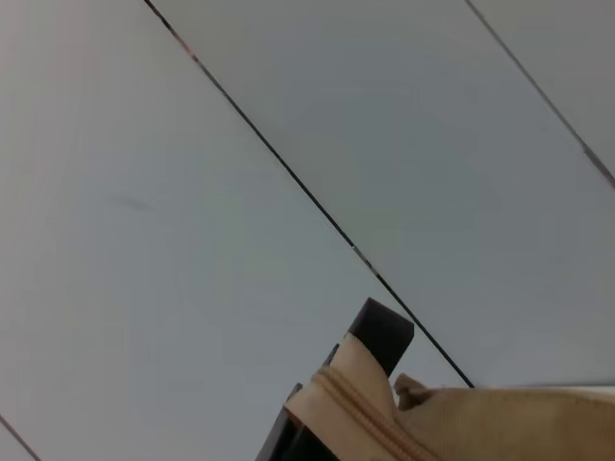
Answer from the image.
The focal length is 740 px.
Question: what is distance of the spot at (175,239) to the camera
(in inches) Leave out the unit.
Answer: 32

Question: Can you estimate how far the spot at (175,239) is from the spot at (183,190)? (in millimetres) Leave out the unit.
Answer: 56

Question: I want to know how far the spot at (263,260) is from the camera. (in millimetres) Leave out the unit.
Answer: 828

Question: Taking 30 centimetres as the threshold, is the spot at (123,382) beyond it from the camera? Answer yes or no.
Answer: yes

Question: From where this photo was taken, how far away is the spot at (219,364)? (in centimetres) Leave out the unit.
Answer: 79

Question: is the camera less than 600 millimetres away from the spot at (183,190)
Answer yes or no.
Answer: no

